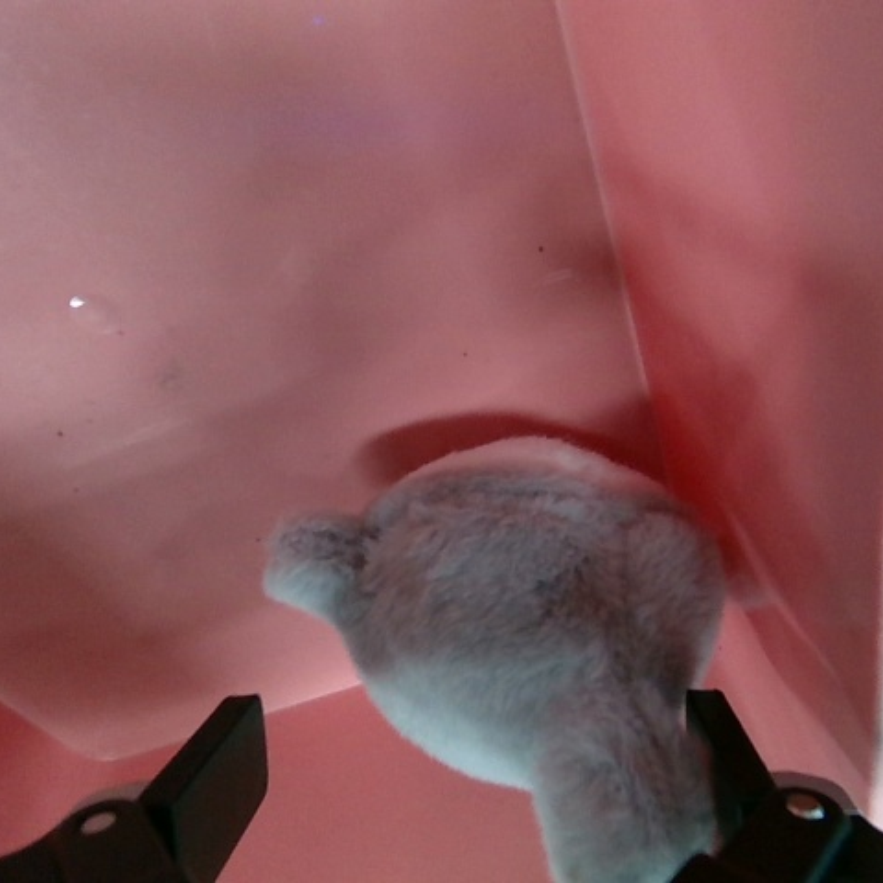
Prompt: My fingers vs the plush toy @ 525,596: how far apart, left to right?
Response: Something like 1.1 cm right.

